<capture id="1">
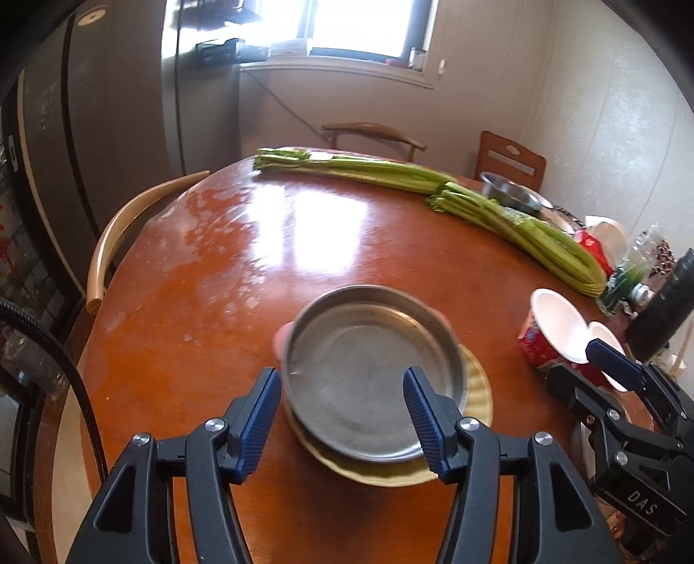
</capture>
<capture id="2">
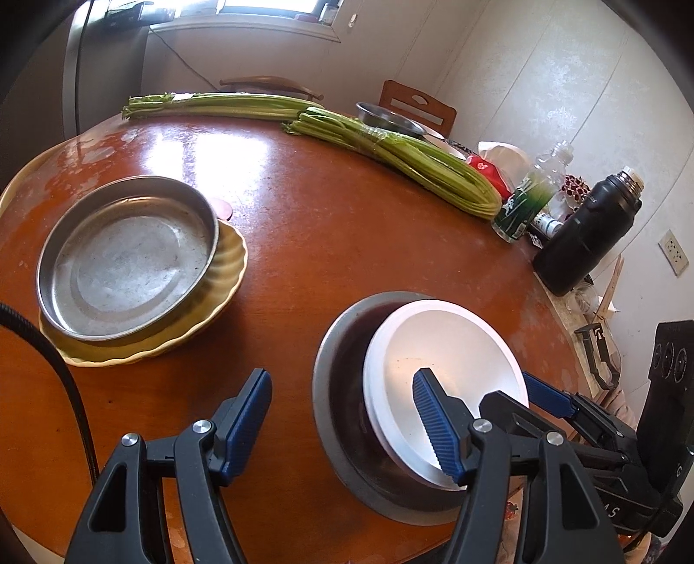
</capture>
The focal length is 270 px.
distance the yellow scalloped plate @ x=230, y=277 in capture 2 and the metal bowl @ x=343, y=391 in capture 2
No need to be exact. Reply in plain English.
From the yellow scalloped plate @ x=230, y=277 in capture 2 to the metal bowl @ x=343, y=391 in capture 2 it is 3 inches.
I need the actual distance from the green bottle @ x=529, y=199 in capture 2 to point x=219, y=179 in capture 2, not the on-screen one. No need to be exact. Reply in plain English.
The distance separating the green bottle @ x=529, y=199 in capture 2 and point x=219, y=179 in capture 2 is roughly 19 inches.
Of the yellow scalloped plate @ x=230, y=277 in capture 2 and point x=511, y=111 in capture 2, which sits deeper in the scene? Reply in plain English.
When the yellow scalloped plate @ x=230, y=277 in capture 2 and point x=511, y=111 in capture 2 are compared by camera distance, the farther is point x=511, y=111 in capture 2.
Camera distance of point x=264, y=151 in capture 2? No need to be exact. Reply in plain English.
Point x=264, y=151 in capture 2 has a depth from the camera of 13 inches.
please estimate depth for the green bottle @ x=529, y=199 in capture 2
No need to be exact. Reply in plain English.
The green bottle @ x=529, y=199 in capture 2 is at a depth of 14 inches.
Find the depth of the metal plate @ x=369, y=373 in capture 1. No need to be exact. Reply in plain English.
The scene depth at the metal plate @ x=369, y=373 in capture 1 is 8 inches.
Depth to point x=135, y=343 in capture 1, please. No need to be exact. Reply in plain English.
The scene depth at point x=135, y=343 in capture 1 is 8 inches.
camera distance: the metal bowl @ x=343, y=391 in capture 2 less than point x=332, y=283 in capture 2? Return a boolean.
True
